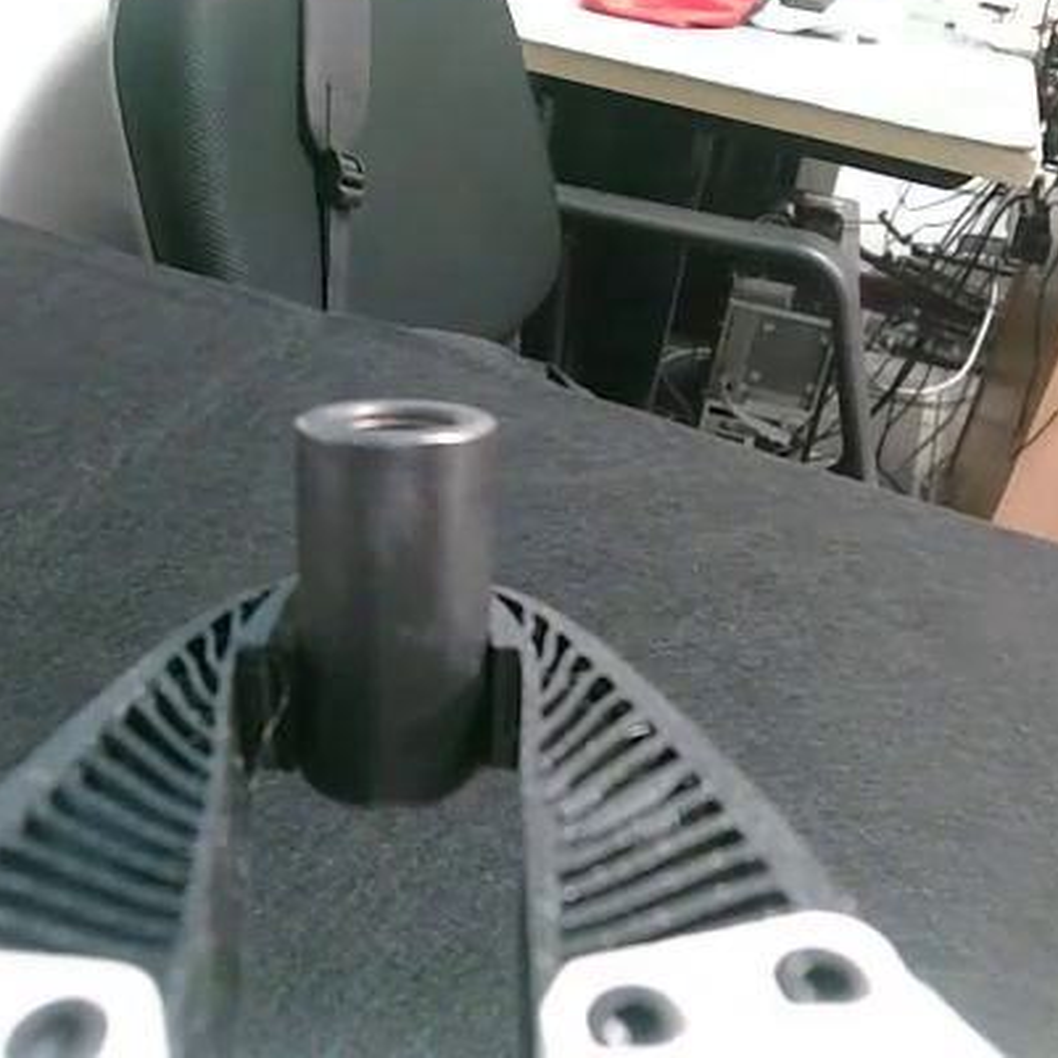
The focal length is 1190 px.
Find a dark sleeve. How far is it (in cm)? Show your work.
Pixel: (394, 558)
Endpoints: (291, 600), (489, 603)
Size in pixels = sqrt((489 - 291)^2 + (603 - 600)^2) = 198 px
True size ≈ 2.1 cm
Distance = focal length * true size / size in pixels = 1190 * 2.1 / 198 = 12.6 cm
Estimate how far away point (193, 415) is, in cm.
39.9
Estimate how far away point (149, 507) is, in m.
0.354
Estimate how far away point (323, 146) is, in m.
0.801
